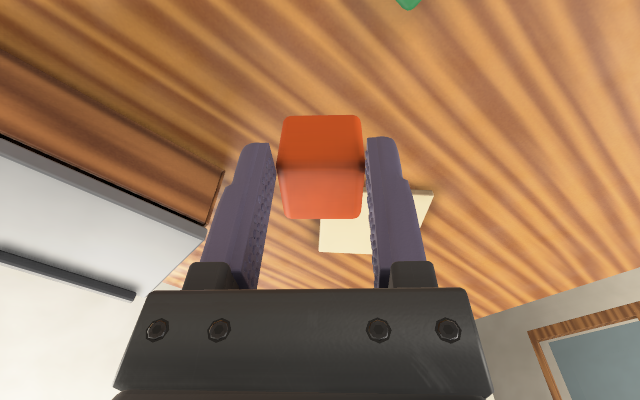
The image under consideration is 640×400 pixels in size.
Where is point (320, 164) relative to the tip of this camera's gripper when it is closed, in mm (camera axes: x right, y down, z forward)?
(1, 3, 1)

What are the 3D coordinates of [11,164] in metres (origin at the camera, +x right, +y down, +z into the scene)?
(-0.177, -0.020, 0.191)

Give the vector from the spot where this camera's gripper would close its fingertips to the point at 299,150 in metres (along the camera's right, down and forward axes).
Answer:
(-0.008, -0.003, 0.005)

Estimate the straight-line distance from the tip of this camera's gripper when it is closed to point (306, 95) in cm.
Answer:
12.0

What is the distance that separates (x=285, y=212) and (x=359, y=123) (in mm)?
52

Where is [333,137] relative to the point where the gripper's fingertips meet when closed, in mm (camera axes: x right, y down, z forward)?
(6, -9, 10)

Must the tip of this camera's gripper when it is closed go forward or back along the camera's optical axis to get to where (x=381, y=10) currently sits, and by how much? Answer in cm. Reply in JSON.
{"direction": "forward", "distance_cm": 6.4}

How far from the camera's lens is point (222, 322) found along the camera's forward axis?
0.067 meters

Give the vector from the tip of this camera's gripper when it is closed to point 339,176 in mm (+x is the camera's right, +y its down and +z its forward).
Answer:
(8, 8, 3)

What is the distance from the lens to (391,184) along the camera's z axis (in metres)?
0.103

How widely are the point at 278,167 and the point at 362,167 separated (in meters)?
0.033

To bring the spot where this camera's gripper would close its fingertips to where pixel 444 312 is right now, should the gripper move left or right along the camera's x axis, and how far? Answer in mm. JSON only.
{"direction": "right", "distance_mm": 25}

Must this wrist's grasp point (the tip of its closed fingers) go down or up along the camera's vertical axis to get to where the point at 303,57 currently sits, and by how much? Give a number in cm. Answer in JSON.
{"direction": "up", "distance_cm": 7.5}

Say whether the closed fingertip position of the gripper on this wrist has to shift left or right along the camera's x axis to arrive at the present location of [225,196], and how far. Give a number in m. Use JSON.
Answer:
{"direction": "left", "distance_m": 0.030}

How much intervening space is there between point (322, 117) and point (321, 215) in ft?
0.144

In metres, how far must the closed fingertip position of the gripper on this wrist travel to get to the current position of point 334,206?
0.027

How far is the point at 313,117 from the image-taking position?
15.0 cm

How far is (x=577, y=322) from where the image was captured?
1764 mm

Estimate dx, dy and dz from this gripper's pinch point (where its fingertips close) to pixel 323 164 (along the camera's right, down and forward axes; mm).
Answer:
(2, 3, 1)

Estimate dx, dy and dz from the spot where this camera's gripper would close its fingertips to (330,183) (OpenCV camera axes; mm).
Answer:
(5, 10, 6)
